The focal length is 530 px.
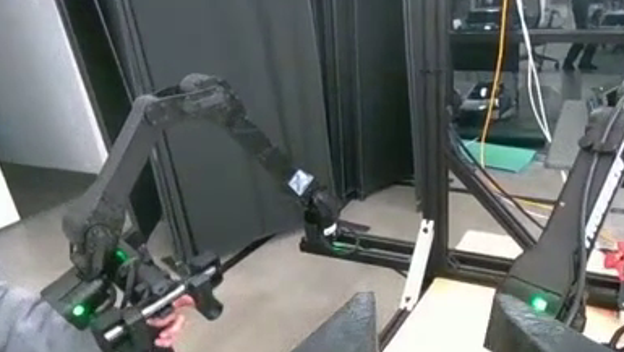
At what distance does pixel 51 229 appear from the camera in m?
3.396

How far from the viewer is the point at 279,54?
8.428ft

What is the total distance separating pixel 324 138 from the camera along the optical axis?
2776 millimetres

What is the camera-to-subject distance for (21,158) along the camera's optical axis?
385.1 centimetres

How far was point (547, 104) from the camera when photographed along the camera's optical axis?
3351 mm

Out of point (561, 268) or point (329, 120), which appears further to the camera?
point (329, 120)

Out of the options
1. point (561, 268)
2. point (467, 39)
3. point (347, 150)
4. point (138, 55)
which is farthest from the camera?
point (467, 39)

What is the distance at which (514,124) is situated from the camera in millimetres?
3394

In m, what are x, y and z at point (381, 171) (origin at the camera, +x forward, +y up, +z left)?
(2.991, 0.026, -0.407)

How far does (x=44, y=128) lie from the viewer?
3.623m

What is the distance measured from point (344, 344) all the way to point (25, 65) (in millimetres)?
3744

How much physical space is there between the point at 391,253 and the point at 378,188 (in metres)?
2.081

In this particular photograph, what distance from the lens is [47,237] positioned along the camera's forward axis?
3.304 m

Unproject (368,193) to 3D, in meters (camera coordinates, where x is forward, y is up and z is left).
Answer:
(3.020, -0.104, -0.336)

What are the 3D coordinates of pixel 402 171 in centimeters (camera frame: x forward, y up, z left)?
(304.5, 2.8, -53.9)

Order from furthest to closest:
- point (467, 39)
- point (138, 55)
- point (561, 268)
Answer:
point (467, 39) > point (138, 55) > point (561, 268)

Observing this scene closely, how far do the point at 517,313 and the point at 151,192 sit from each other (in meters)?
3.118

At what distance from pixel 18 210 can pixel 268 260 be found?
6.321 feet

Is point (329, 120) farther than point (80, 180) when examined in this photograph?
No

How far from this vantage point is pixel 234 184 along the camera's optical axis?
2.790 metres

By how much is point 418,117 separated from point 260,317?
68.32 inches

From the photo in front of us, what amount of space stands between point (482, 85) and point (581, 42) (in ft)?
2.220
